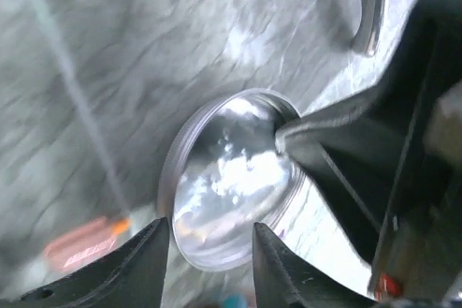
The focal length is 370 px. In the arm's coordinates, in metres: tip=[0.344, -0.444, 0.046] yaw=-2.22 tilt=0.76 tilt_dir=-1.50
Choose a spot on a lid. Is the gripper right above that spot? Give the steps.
Lid: at (226, 179)
Spot straight below the gripper: (179, 205)
Error right in the picture ≈ 0.026 m
Error up in the picture ≈ 0.007 m
Picture right, in the arm's axes = (cos(yaw), sin(yaw)) = (cos(-2.22), sin(-2.22)) = (-0.605, -0.797)
Picture up, in the arm's axes = (-sin(yaw), cos(yaw)) = (0.797, -0.605)
Move = error right × picture right + error up × picture up = 0.026 × (-0.605, -0.797) + 0.007 × (0.797, -0.605) = (-0.010, -0.025) m
Goal = tip + move = (0.344, -0.444) + (-0.010, -0.025) = (0.334, -0.469) m
Distance to move = √((-0.010)² + (-0.025)²) = 0.027 m
Lined up (within 0.02 m)? 0.027 ≥ 0.02, so no
